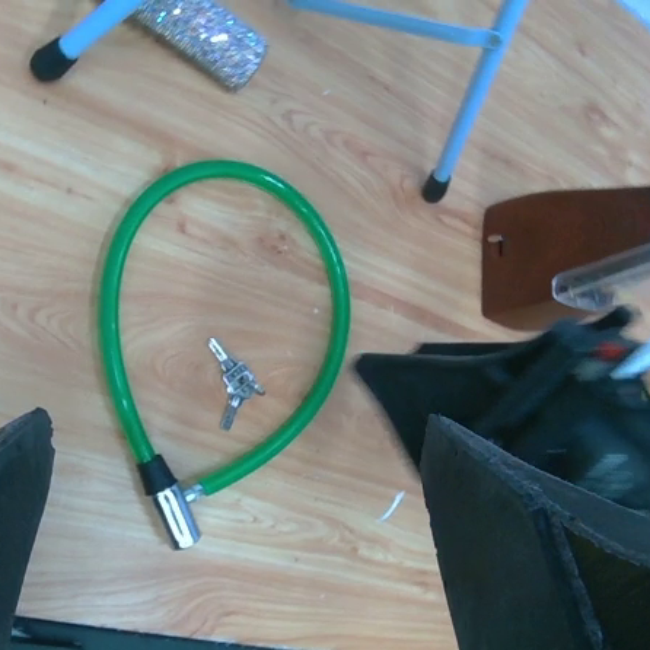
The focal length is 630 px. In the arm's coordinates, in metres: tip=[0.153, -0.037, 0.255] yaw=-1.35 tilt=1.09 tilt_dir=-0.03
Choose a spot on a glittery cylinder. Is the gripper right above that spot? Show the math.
Glittery cylinder: pixel (212, 37)
Spot straight below the gripper: (53, 436)
Error right in the picture ≈ 0.080 m
Error up in the picture ≈ 0.261 m
Picture right, in the arm's axes = (cos(yaw), sin(yaw)) = (cos(-1.35), sin(-1.35)) = (0.219, -0.976)
Picture up, in the arm's axes = (-sin(yaw), cos(yaw)) = (0.976, 0.219)
Move = error right × picture right + error up × picture up = 0.080 × (0.219, -0.976) + 0.261 × (0.976, 0.219) = (0.272, -0.021) m
New position = tip + move = (0.153, -0.037) + (0.272, -0.021) = (0.425, -0.058) m
Distance to move = √(0.272² + (-0.021)²) = 0.273 m
Lined up (within 0.02 m)? 0.273 ≥ 0.02, so no
